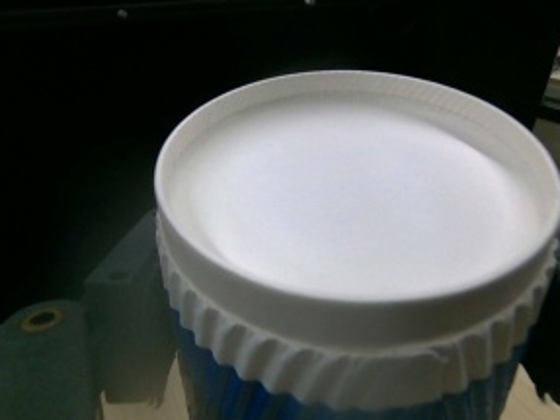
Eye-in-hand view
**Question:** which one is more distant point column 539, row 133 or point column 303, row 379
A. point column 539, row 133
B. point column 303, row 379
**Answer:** A

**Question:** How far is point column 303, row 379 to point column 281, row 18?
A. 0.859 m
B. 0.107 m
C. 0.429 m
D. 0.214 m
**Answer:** A

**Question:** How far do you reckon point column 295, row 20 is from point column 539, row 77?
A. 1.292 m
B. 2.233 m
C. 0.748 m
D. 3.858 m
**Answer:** C

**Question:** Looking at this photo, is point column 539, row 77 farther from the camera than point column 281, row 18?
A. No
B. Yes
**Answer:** B

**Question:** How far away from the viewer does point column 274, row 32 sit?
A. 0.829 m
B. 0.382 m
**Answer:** A

